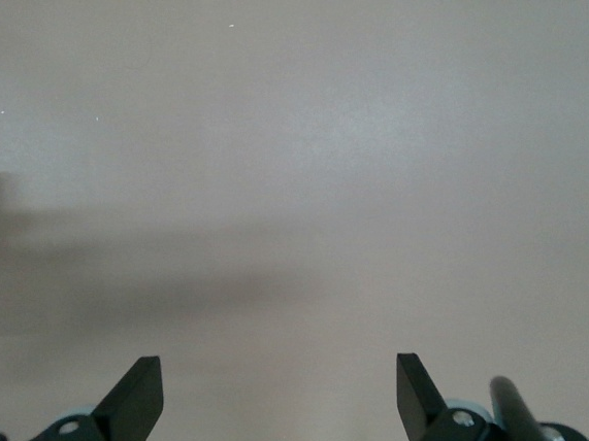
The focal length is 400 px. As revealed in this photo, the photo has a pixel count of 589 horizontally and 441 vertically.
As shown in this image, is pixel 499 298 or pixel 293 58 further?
pixel 499 298

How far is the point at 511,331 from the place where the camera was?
2.061ft

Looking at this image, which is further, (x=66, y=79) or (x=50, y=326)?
(x=50, y=326)

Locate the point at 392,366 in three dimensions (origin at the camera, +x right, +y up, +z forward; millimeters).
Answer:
(158, -235, 638)

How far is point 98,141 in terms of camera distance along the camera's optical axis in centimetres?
60.2

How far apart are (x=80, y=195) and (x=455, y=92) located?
58.5cm

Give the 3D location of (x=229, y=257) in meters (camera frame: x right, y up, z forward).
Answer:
(-0.100, -0.056, 0.621)

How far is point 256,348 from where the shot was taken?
639mm

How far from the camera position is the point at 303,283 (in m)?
0.624

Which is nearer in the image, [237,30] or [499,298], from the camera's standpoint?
[237,30]

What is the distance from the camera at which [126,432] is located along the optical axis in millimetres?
123

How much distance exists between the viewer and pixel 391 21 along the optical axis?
0.572 metres

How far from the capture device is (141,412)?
0.133 meters

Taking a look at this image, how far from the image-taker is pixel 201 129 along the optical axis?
0.597 meters

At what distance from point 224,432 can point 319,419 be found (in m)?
0.157

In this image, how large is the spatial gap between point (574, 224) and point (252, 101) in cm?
53.1

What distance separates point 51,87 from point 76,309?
341 mm

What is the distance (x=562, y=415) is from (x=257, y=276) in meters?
0.554

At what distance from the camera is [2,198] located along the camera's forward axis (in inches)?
24.20

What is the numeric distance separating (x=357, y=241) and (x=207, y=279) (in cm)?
23.9

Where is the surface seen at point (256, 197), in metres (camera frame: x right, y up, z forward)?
(-0.057, 0.035, 0.608)
